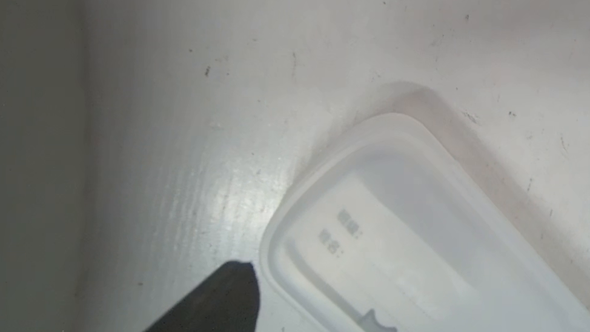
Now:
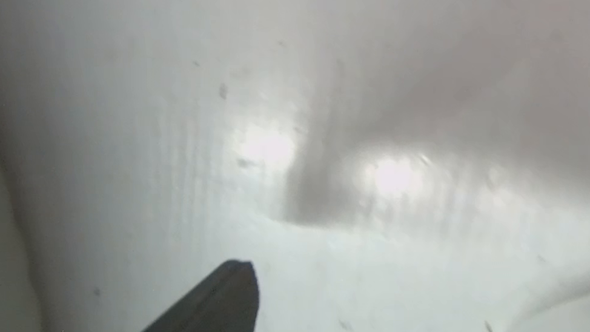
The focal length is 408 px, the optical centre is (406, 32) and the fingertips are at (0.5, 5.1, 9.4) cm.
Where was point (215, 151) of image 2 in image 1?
[194, 118]
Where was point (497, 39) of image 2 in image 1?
[396, 43]
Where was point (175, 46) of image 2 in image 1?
[177, 37]
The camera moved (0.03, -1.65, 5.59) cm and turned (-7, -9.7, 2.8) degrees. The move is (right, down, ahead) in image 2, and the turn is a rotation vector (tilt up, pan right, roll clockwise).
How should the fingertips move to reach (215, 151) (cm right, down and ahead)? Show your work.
Same point in image 1: (194, 118)
Lens distortion: small
Corrected for the turn = (194, 118) rotated by (7, 9.7, -2.8) degrees = (281, 71)
Disparity in y = 71 - 151 = -80 px
Pixels from centre = 71 - 32 = 39 px
Depth = (focal length * move down - pixels from centre * move ahead) / disparity = (408 * (-1.65) - 39 * 5.59) / (-80) = (-673.2 - 218.01) / (-80) = -891.21 / (-80) = 11.1 cm
Right of the camera ≈ -5.2 cm
Down from the camera ≈ 3.0 cm
From the fingertips = (right, down, depth) - fingertips = (-5.2, 3.0, 11.1) - (0.5, 5.1, 9.4) = (-5.7, -2.1, 1.7) cm
Is that point where the fingertips would close? no
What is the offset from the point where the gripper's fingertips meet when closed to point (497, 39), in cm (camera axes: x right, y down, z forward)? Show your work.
Same point in image 1: (396, 43)
Lens distortion: small
Corrected for the turn = (396, 43) rotated by (7, 9.7, -2.8) degrees = (465, -8)
Disparity in y = -8 - 39 = -47 px
Pixels from centre = -8 - 32 = -40 px
Depth = (focal length * move down - pixels from centre * move ahead) / disparity = (408 * (-1.65) - (-40) * 5.59) / (-47) = (-673.2 - (-223.6)) / (-47) = -449.6 / (-47) = 9.6 cm
Right of the camera = (x - centre x) * depth / focal length = (497 - 406) * 9.6 / 408 = 2.1 cm
Down from the camera = (y - centre y) * depth / focal length = (39 - 32) * 9.6 / 408 = 0.2 cm
From the fingertips = (right, down, depth) - fingertips = (2.1, 0.2, 9.6) - (0.5, 5.1, 9.4) = (1.6, -4.9, 0.2) cm
Is that point where the fingertips would close? no
